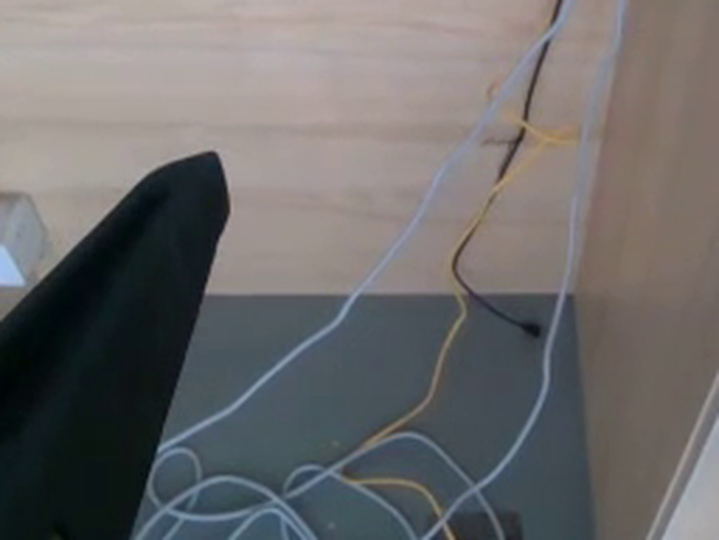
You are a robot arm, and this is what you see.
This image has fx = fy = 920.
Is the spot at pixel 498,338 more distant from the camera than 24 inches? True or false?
true
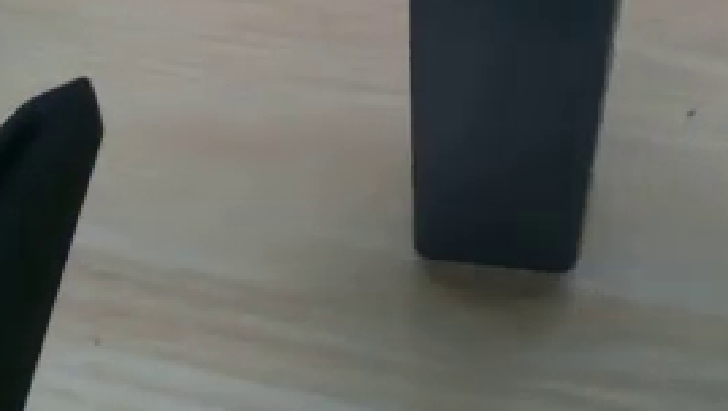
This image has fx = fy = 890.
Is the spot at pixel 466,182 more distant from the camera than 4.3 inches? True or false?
true
